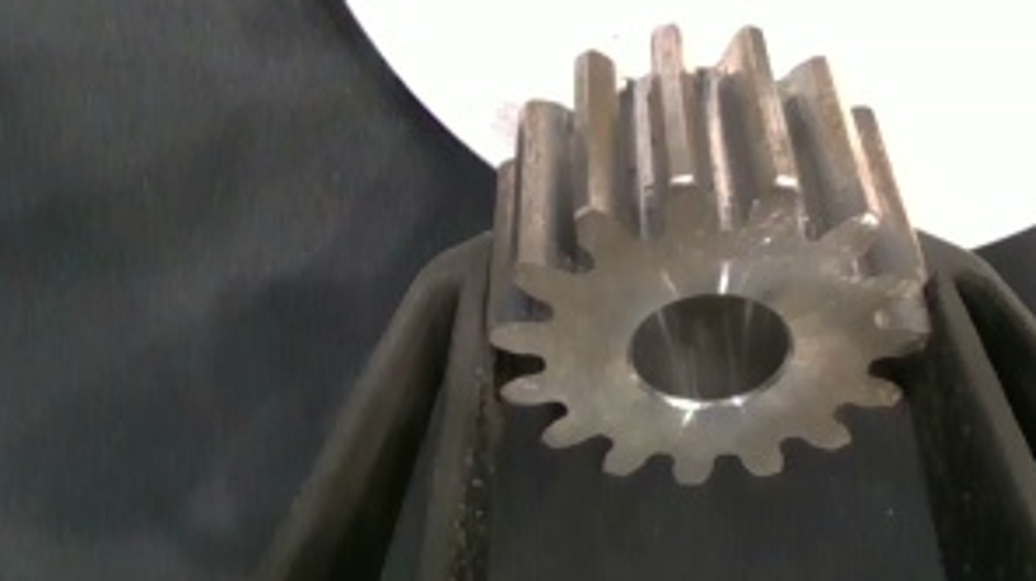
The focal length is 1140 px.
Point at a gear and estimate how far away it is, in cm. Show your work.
Position in the image: (708, 257)
Endpoints: (498, 255), (918, 255)
Size in pixels = 918 - 498 = 420 px
Real size ≈ 3.8 cm
Distance = focal length · real size / size in pixels = 1140 · 3.8 / 420 = 10.3 cm
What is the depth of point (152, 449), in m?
0.169
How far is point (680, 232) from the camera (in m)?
0.099
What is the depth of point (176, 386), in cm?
16.6
